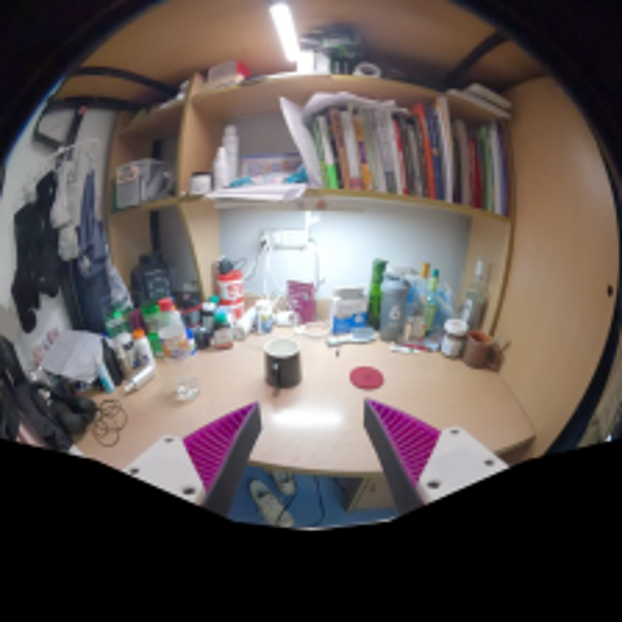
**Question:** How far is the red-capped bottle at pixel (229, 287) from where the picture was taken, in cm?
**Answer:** 86.5

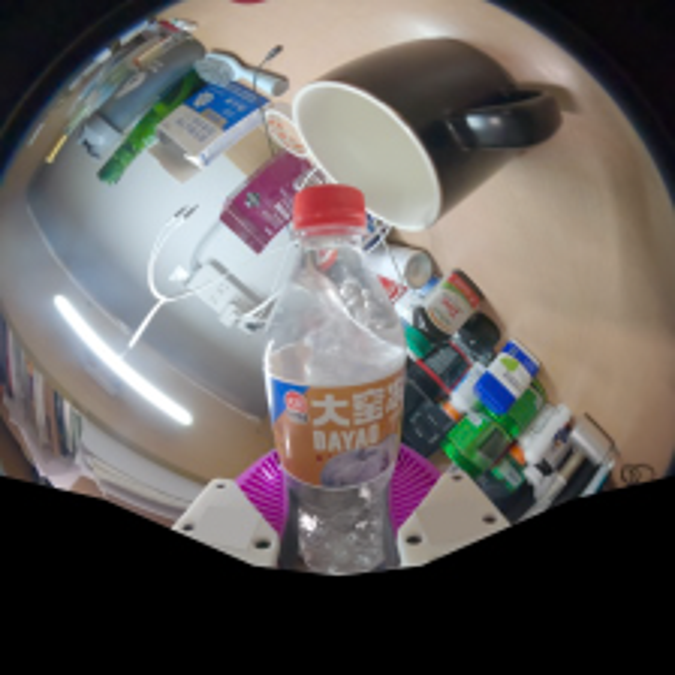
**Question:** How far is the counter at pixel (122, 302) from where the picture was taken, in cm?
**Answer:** 47.6

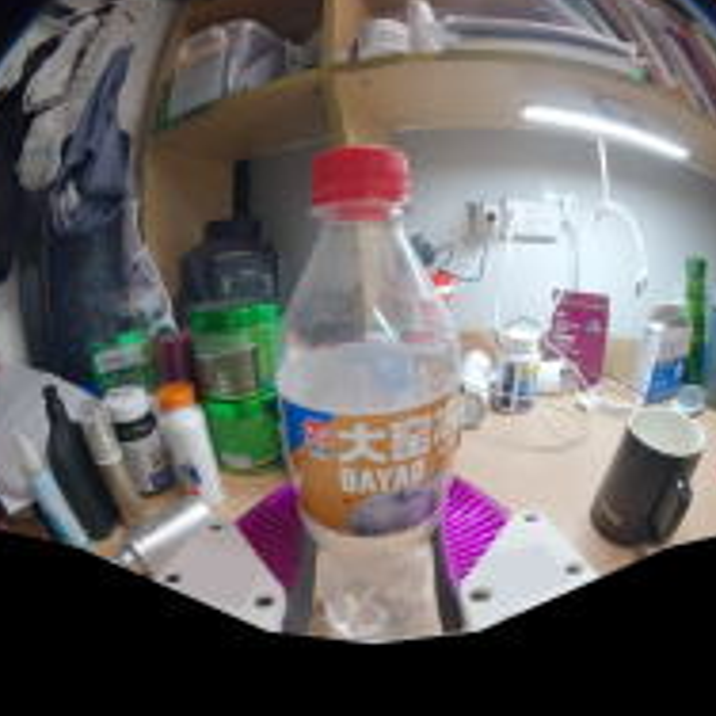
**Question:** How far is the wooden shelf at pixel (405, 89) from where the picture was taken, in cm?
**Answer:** 34.8

